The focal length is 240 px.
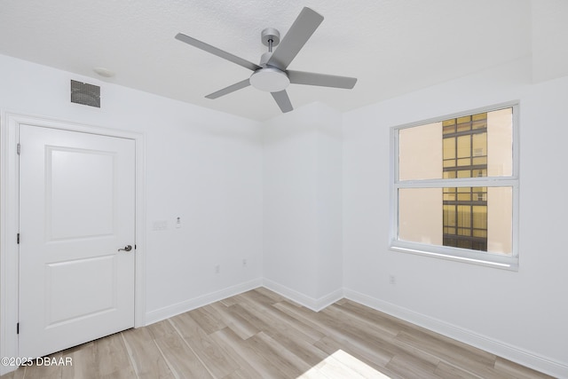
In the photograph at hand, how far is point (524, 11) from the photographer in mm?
1593

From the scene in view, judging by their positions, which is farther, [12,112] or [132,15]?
[12,112]

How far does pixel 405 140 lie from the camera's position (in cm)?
313

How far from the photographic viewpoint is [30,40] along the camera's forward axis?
6.23ft

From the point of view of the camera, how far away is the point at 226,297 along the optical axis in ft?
11.5

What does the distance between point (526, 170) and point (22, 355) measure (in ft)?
15.5

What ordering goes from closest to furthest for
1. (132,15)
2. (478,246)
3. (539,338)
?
1. (132,15)
2. (539,338)
3. (478,246)

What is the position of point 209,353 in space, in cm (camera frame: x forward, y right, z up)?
(230, -70, -155)

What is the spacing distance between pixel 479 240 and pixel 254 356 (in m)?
2.54

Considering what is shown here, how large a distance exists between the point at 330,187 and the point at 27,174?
3177mm

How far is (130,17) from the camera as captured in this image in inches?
65.3

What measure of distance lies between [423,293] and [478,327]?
53cm

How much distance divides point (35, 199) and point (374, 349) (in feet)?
11.3

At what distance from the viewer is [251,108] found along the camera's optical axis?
11.2ft

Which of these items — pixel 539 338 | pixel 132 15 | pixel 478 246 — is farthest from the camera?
pixel 478 246

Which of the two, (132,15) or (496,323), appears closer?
(132,15)

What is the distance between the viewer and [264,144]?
158 inches

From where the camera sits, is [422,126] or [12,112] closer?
[12,112]

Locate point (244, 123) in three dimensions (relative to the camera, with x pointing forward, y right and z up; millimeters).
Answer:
(3801, -615, 1023)

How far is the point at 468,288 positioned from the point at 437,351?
68 centimetres

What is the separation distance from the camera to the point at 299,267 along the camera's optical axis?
3383 millimetres

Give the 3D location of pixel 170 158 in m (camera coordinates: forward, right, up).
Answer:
(3.03, -1.41, 0.39)

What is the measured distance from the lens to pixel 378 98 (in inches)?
121
